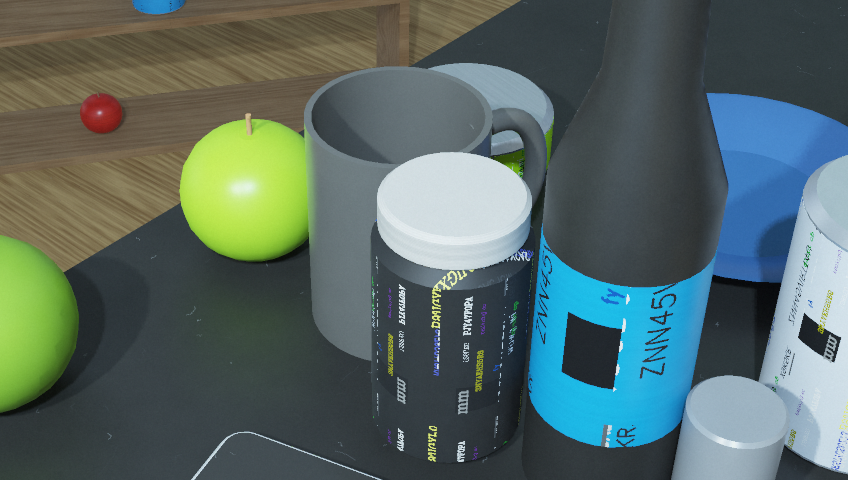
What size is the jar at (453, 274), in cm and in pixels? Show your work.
True size ≈ 12.1 cm
Opposite edges: (453, 152), (453, 462)
Size in pixels = 462 - 152 = 310 px
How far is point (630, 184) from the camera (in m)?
0.421
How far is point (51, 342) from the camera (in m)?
0.523
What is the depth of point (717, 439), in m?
0.469
